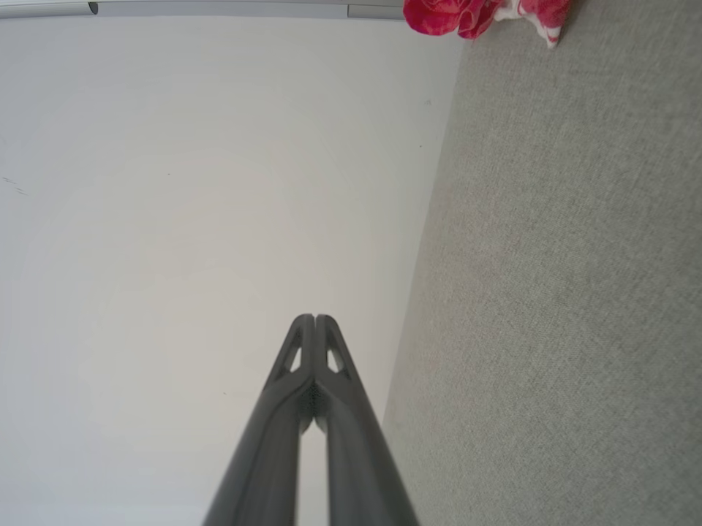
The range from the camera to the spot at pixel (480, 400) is 255 mm.
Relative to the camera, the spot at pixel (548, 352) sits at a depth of 191 mm.
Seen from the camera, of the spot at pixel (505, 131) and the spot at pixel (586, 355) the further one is the spot at pixel (505, 131).
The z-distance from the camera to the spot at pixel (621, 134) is 151 mm.
